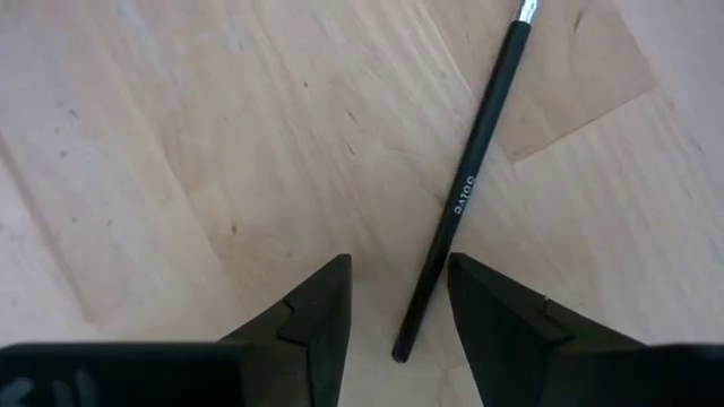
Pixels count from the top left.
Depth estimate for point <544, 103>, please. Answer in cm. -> 10.7 cm.
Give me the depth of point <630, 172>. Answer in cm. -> 10.5 cm.
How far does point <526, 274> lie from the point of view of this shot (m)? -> 0.109 m.
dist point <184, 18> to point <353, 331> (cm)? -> 11.1 cm.
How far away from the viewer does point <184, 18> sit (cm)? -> 11.5 cm.
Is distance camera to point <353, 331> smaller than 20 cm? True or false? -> True.
